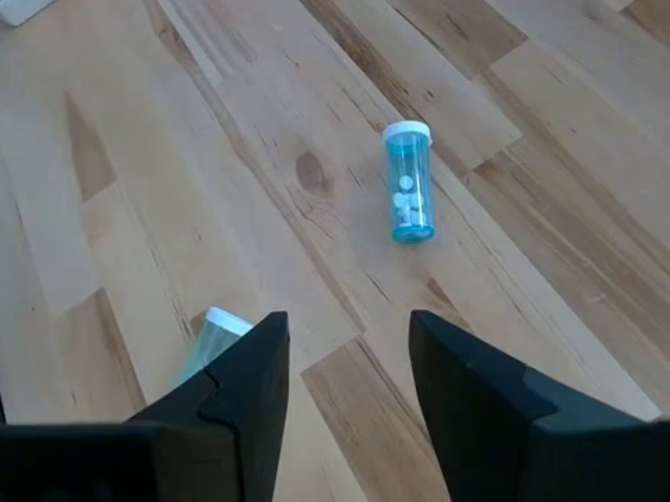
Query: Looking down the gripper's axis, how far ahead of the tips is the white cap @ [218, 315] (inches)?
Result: 4.6 in
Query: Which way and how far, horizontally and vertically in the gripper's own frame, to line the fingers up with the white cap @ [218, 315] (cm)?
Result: 6.1 cm to the left, 6.1 cm down
